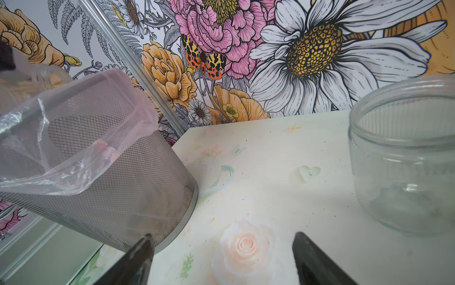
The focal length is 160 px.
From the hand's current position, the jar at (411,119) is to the right.
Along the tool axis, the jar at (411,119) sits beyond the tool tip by 76 mm.
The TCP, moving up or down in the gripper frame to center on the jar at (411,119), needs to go 47 mm up.
